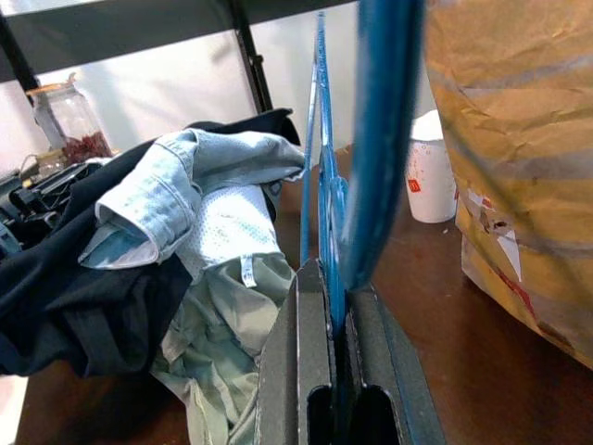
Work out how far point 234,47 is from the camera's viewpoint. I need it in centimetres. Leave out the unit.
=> 94.1
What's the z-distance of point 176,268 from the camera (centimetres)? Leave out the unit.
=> 31.9
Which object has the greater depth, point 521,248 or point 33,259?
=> point 33,259
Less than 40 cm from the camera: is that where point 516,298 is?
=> Yes
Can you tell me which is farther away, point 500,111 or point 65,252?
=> point 65,252
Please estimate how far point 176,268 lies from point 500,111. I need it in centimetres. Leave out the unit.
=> 26.5
